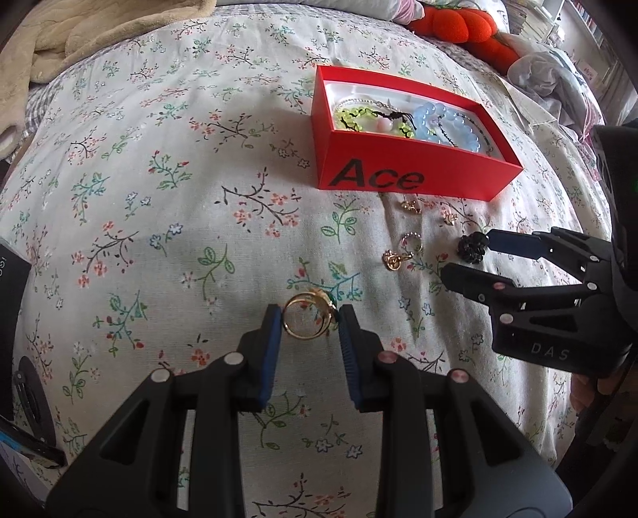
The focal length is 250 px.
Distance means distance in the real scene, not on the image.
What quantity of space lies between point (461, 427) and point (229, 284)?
13.0 centimetres

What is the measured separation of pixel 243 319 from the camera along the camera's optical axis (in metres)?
0.13

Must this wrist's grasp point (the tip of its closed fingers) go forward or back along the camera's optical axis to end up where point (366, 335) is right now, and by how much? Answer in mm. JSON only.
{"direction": "back", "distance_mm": 38}

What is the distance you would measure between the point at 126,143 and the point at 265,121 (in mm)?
134

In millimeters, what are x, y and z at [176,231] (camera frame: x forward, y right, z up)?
(138, -82, 12)

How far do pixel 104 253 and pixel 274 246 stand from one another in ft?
0.39

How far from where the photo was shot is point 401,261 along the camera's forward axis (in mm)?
162

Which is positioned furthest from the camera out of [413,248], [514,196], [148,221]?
[514,196]

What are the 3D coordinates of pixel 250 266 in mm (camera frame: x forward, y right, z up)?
(142, -34, -9)

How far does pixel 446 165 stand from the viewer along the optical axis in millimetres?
149

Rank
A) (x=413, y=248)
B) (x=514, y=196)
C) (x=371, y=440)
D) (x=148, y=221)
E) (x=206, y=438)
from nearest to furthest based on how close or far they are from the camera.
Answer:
(x=206, y=438) → (x=371, y=440) → (x=148, y=221) → (x=413, y=248) → (x=514, y=196)

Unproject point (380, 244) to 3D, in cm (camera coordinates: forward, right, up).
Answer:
(16.3, 5.0, 0.4)

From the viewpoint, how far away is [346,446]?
102mm

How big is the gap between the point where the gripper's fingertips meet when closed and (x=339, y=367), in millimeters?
35

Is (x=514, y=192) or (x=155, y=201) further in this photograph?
(x=514, y=192)

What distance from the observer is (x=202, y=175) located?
159 millimetres

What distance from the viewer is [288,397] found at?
0.11m

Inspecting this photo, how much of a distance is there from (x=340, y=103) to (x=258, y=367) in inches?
7.16

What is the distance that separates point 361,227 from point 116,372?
18.6 centimetres

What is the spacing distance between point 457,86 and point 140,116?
50.8cm

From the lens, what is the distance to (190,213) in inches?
5.70

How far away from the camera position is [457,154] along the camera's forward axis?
0.14 m

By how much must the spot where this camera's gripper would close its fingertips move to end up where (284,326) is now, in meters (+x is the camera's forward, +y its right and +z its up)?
(-0.002, -0.013, -0.006)

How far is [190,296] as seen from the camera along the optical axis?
12.8cm

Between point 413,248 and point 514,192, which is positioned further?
point 514,192

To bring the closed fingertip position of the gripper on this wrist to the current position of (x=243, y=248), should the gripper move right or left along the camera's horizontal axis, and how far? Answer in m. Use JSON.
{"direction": "left", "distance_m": 0.038}

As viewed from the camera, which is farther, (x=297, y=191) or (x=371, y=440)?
(x=297, y=191)
